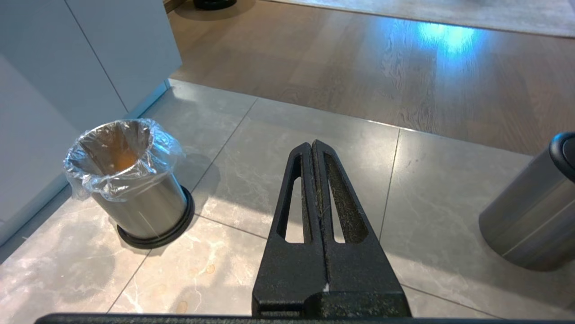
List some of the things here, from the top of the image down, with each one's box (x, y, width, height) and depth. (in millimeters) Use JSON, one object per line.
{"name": "white cabinet", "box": [66, 0, 115, 111], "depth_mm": 951}
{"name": "white cabinet", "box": [0, 0, 126, 243], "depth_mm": 776}
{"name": "metal trash can", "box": [64, 119, 130, 130], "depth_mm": 774}
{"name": "clear plastic bag", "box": [64, 119, 121, 83], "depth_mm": 760}
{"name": "metal trash can", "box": [479, 133, 96, 138], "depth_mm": 659}
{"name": "black round base", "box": [117, 186, 78, 63], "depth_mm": 799}

